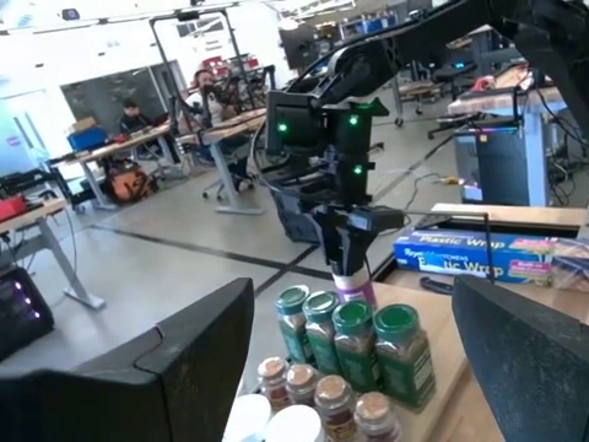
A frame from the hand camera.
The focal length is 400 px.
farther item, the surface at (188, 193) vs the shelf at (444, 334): the surface at (188, 193)
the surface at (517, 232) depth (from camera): 74.4cm
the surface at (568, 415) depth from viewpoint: 6.2cm
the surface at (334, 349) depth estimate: 44.0cm
